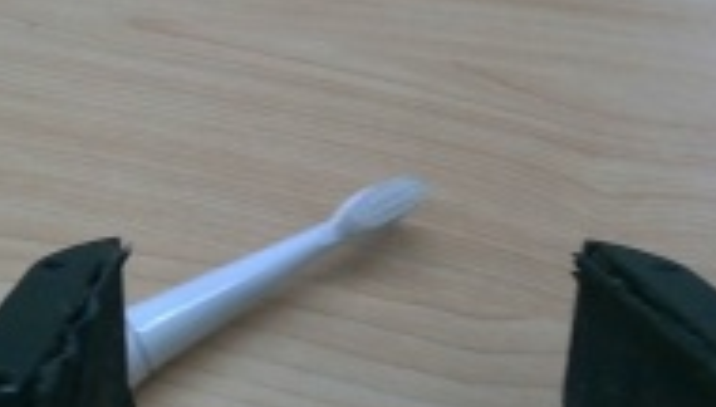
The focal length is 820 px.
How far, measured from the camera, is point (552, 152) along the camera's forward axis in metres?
0.244

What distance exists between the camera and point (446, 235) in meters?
0.221

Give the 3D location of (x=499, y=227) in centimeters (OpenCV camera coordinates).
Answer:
(3.7, 0.7, 22.3)

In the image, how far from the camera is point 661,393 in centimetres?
8.4

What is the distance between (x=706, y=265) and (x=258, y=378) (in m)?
0.117

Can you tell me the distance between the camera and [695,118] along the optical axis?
10.03 inches

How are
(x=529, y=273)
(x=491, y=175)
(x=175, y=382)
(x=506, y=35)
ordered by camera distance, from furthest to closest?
(x=506, y=35) > (x=491, y=175) > (x=529, y=273) > (x=175, y=382)

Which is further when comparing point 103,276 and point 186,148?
point 186,148

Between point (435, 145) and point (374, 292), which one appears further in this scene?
point (435, 145)

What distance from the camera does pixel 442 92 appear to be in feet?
0.859

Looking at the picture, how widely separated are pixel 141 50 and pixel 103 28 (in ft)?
0.070

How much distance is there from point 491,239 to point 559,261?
1.8cm

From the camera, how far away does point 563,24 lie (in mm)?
288

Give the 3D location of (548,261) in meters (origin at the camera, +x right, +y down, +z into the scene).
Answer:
(0.048, 0.015, 0.215)

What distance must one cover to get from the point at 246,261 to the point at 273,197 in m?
0.032

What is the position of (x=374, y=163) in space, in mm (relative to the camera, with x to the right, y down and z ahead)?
(4, -11, 239)

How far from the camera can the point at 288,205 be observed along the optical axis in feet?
0.748

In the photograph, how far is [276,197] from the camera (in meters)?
0.230

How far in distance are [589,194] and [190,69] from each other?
131 mm

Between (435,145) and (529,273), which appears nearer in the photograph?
(529,273)

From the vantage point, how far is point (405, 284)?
20.9cm

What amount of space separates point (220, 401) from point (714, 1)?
0.727ft

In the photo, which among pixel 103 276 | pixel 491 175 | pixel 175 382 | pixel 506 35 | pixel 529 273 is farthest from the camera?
pixel 506 35
